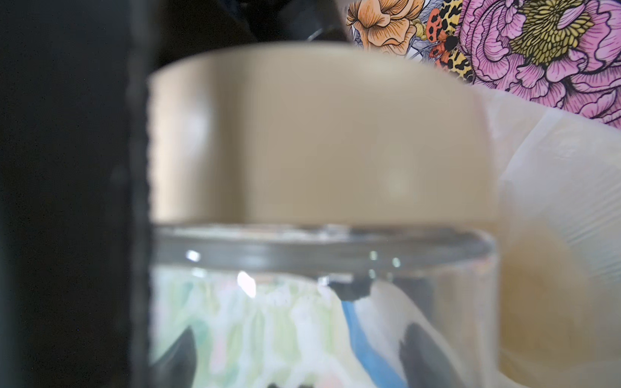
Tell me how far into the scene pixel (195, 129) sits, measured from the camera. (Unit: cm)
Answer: Around 7.6 cm.
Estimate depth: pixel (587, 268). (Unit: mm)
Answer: The camera is 265 mm from pixel (587, 268).
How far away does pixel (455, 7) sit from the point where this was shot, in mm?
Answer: Depth: 467 mm.
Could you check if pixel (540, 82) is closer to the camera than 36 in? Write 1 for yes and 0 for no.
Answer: 1
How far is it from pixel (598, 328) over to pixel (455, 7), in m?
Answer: Approximately 0.479 m.
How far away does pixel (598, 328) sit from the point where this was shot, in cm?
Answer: It's roughly 23.1 cm from the lens.
